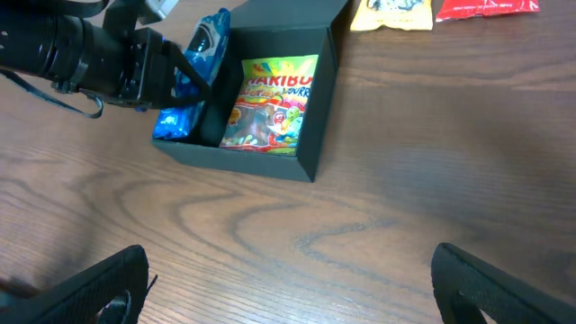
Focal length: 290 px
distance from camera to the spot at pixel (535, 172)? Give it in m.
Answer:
About 0.301m.
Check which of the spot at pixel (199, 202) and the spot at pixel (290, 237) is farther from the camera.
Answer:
The farther one is the spot at pixel (199, 202).
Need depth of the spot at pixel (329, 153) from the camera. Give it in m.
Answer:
I'd say 0.378m.
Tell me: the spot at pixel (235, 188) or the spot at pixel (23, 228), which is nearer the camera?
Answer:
The spot at pixel (235, 188).
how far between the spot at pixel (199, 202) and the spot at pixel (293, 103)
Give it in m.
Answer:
Looks like 0.189m.
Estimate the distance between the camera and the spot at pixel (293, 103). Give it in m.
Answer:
Approximately 0.403m.
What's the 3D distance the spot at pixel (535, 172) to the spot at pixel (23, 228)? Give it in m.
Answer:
Best guess: 0.728m.
